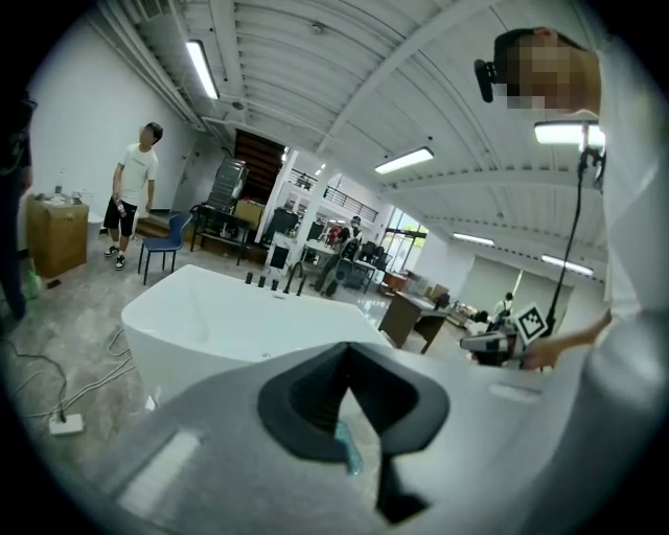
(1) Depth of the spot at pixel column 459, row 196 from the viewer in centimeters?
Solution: around 274cm
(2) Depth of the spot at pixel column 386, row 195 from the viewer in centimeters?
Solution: around 400cm
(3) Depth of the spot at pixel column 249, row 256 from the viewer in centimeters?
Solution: around 321cm
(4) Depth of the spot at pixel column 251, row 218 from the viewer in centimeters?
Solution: around 300cm
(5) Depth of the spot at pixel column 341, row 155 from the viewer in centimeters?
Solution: around 312cm
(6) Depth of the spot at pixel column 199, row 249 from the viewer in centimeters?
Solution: around 253cm
